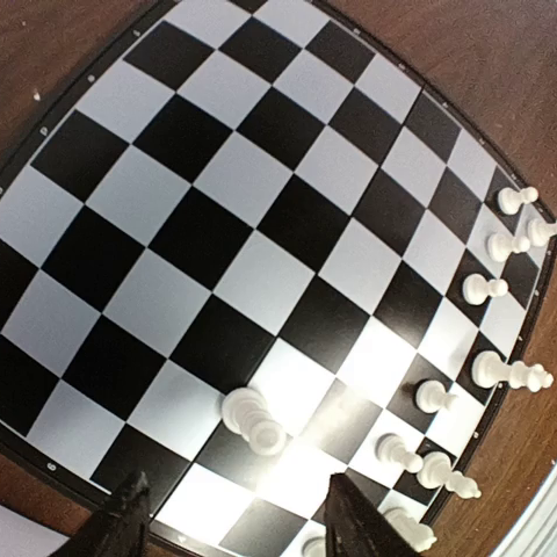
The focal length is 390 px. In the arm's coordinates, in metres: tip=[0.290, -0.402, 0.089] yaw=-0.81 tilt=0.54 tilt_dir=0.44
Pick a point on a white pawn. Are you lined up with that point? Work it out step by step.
White pawn: at (248, 418)
Going straight down, the gripper lands at: (210, 432)
Error right in the image ≈ 0.010 m
Error up in the image ≈ 0.012 m
Image right, in the arm's axes = (cos(yaw), sin(yaw)) = (cos(-0.81), sin(-0.81)) = (0.689, -0.724)
Image up, in the arm's axes = (-sin(yaw), cos(yaw)) = (0.724, 0.689)
Move = error right · image right + error up · image up = 0.010 · (0.689, -0.724) + 0.012 · (0.724, 0.689) = (0.016, 0.001) m
Target = tip + move = (0.290, -0.402) + (0.016, 0.001) = (0.306, -0.401) m
Distance to move = √(0.016² + 0.001²) = 0.016 m
Lined up (within 0.02 m)? 0.016 < 0.02, so yes
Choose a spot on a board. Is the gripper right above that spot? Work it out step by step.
Board: at (251, 203)
Going straight down, the gripper lands at: (210, 432)
Error right in the image ≈ 0.015 m
Error up in the image ≈ 0.094 m
Image right, in the arm's axes = (cos(yaw), sin(yaw)) = (cos(-0.81), sin(-0.81)) = (0.689, -0.724)
Image up, in the arm's axes = (-sin(yaw), cos(yaw)) = (0.724, 0.689)
Move = error right · image right + error up · image up = 0.015 · (0.689, -0.724) + 0.094 · (0.724, 0.689) = (0.078, 0.054) m
Target = tip + move = (0.290, -0.402) + (0.078, 0.054) = (0.368, -0.348) m
Distance to move = √(0.078² + 0.054²) = 0.095 m
Lined up (within 0.02 m)? 0.095 ≥ 0.02, so no
